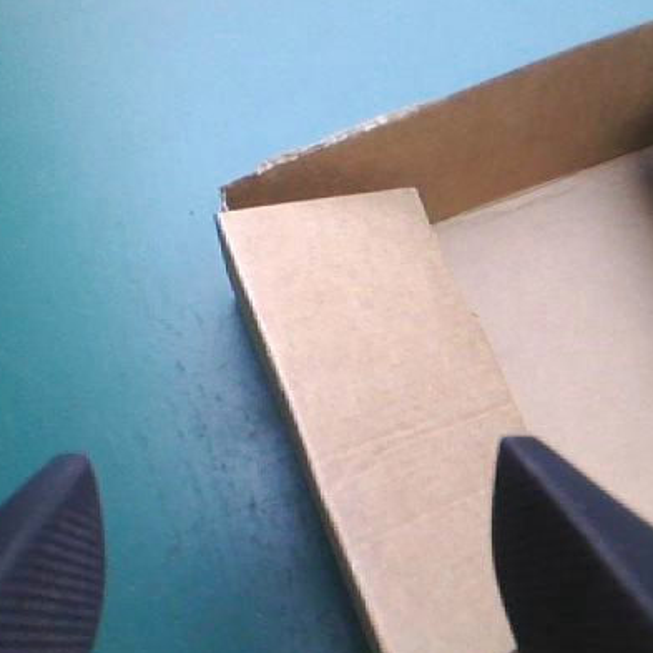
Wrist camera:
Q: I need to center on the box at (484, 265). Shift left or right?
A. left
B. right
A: B. right
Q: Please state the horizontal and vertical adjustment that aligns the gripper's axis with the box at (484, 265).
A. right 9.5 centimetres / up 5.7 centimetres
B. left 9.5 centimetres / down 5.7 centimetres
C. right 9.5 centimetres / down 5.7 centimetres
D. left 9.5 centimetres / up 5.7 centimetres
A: C. right 9.5 centimetres / down 5.7 centimetres
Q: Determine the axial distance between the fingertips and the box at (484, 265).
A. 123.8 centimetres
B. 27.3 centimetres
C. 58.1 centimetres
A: B. 27.3 centimetres
